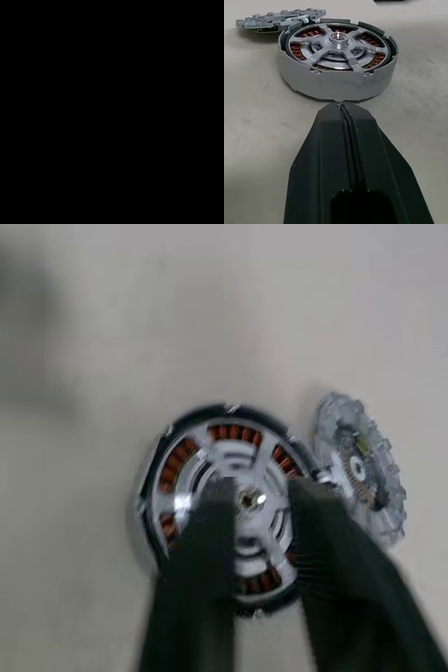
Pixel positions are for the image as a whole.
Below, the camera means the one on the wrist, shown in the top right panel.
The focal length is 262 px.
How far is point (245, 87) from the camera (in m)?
0.20
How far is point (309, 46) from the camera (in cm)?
20.2
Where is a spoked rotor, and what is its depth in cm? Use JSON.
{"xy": [337, 47], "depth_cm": 19.6}
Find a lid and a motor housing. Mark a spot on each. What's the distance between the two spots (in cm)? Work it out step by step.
Lid: at (280, 20), depth ~ 23.4 cm
Motor housing: at (335, 82), depth ~ 17.5 cm
Difference in the image plane ~ 7.3 cm
Depth difference = 23.4 - 17.5 = 5.9 cm
Straight-line distance = sqrt(difference in the image plane**2 + depth difference**2) = sqrt(7.3**2 + 5.9**2) = 9.4 cm
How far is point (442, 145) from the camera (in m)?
0.16
